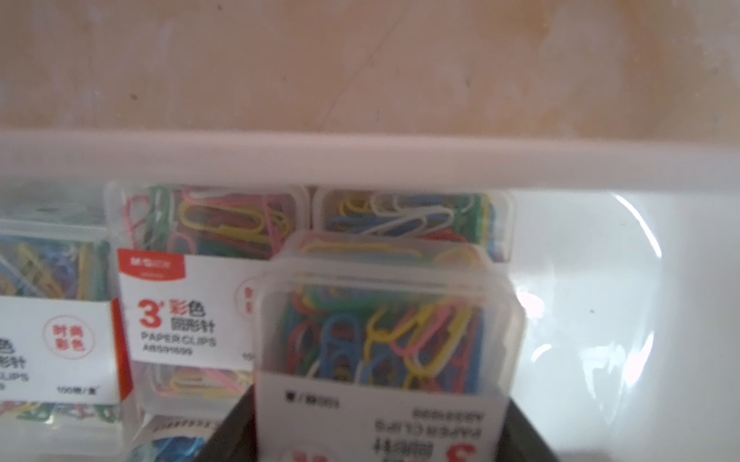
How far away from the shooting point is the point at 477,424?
0.077 meters

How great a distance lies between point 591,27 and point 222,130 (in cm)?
10.9

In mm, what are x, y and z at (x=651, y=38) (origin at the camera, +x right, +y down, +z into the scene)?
(77, -50, 96)

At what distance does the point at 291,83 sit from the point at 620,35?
3.64 inches

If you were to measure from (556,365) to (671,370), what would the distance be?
0.042 metres

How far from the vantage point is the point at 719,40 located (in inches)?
3.78

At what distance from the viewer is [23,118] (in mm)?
110

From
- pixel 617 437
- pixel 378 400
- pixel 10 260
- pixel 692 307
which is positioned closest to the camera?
pixel 378 400

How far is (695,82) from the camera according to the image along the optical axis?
0.328ft

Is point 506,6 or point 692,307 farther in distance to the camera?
point 692,307

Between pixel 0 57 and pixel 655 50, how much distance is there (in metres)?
0.188

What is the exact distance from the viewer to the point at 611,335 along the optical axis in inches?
4.91

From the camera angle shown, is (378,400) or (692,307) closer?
(378,400)

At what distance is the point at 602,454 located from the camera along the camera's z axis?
14.7 cm

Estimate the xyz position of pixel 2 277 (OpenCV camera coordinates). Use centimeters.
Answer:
(-9.6, 1.1, 9.8)

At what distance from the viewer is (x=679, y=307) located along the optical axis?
4.81 inches

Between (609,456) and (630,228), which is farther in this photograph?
(609,456)

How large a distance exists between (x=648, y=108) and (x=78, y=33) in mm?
165

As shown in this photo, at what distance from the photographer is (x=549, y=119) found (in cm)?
10.4

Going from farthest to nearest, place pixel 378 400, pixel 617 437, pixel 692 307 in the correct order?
pixel 617 437 > pixel 692 307 > pixel 378 400

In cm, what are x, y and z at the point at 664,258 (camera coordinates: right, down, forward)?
(9.2, 0.8, 11.6)

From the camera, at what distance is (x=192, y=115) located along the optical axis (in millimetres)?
108

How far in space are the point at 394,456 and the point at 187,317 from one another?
2.39 inches
